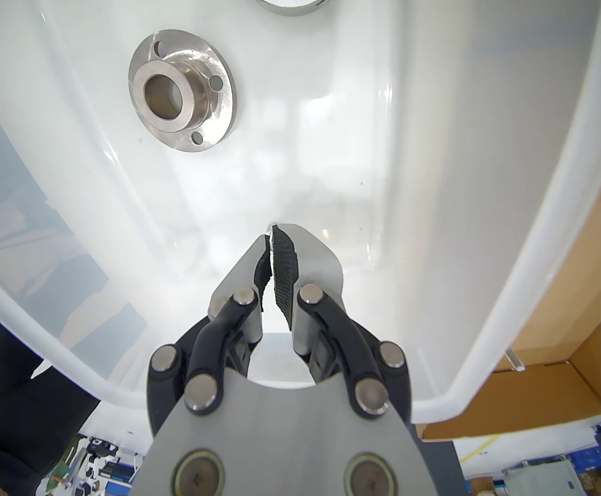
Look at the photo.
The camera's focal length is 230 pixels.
From the camera's view, does putting your hand on the left side of the silver flange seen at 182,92 and pushing move the silver flange toward the silver bolt seen at 370,391?
A) yes
B) no
Answer:
A
If the arm must grab whichever item is horizontally nearer the left edge of the image, which does it take, the silver flange or the silver bolt seen at 370,391?
A) the silver flange
B) the silver bolt
Answer:
A
Suppose a cable pulls the silver bolt seen at 370,391 and the silver flange toward the lens at the same speed. Does the silver flange arrive first?
A) yes
B) no
Answer:
B
For a product photo, which of the silver flange or the silver bolt seen at 370,391 would need the bigger light tent?
A) the silver bolt
B) the silver flange
Answer:
B
Suppose you skip the silver bolt seen at 370,391 except when it is farther from the camera than the silver flange. Do you skip the silver bolt seen at 370,391?
A) no
B) yes
Answer:
B
Compared with the silver bolt seen at 370,391, is the silver flange the object that calls for a wider grip from the robot hand?
A) yes
B) no
Answer:
A
